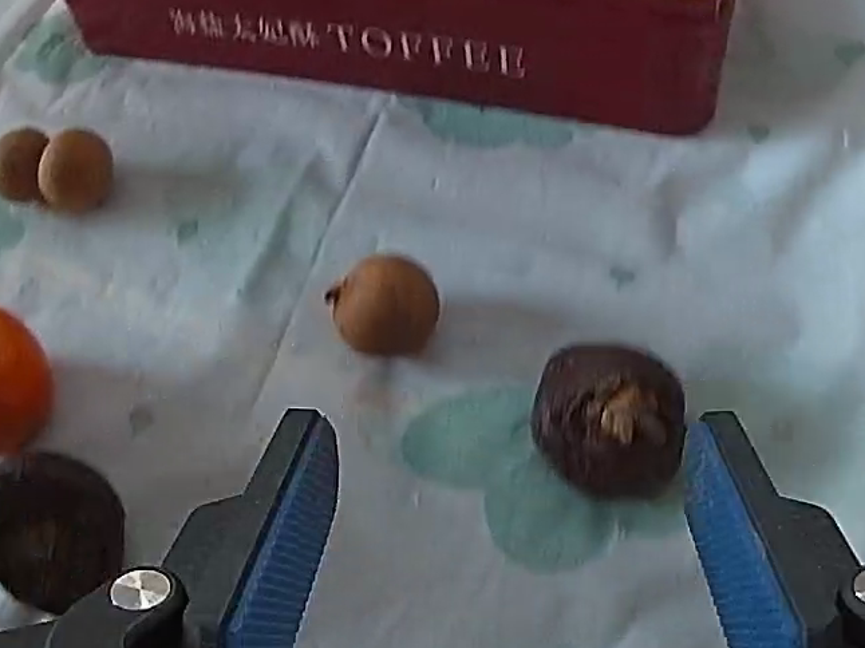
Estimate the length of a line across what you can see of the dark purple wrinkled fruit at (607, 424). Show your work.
Actual size: about 3.3 cm
Edge pixels: (607, 346), (607, 497)
Size in pixels = 497 - 346 = 151 px
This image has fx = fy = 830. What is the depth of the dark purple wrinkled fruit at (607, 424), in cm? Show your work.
Depth = focal length * actual size / size in pixels = 830 * 3.3 / 151 = 18.1 cm
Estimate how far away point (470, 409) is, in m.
0.191
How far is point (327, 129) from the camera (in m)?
0.248
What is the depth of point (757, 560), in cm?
8.2
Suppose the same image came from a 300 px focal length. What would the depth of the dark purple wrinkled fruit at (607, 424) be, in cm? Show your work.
Depth = focal length * actual size / size in pixels = 300 * 3.3 / 151 = 6.6 cm
